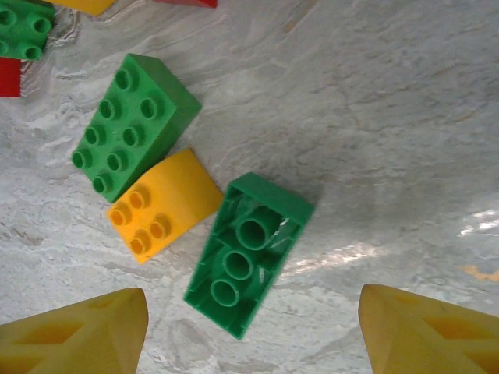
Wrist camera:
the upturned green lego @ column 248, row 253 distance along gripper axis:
2.8 centimeters
